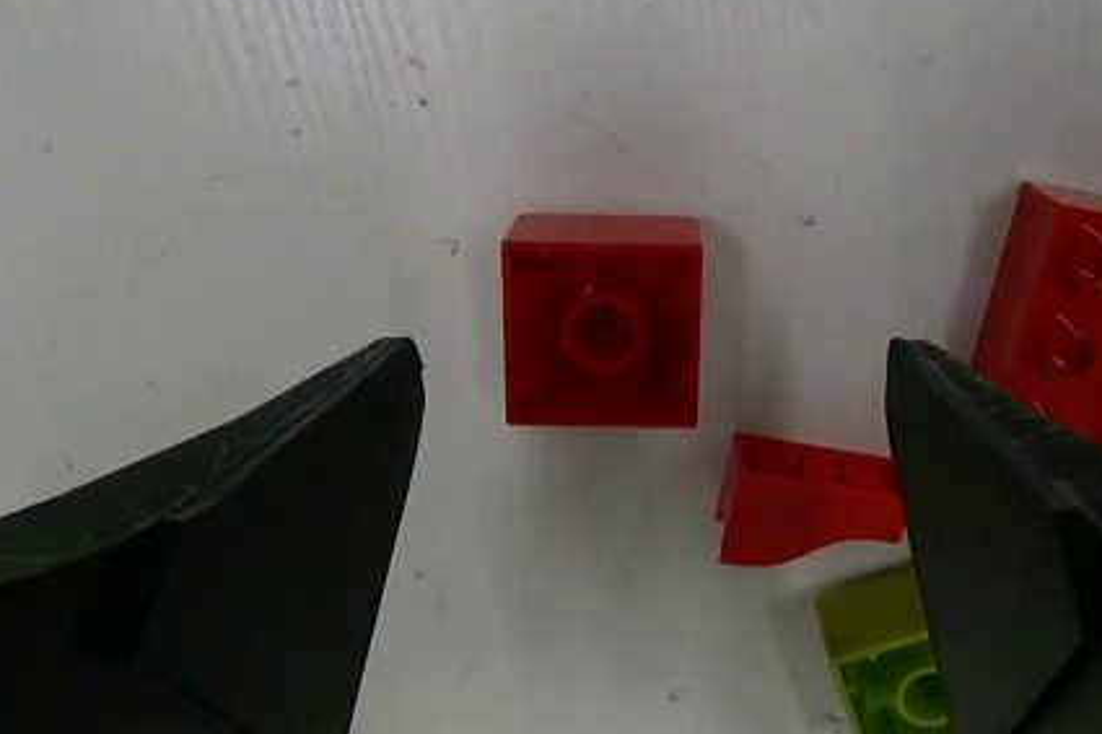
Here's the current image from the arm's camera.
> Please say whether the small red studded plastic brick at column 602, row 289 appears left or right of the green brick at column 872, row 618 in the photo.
Left.
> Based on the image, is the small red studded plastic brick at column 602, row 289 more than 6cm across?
No.
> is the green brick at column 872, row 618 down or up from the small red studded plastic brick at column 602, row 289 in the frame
Down.
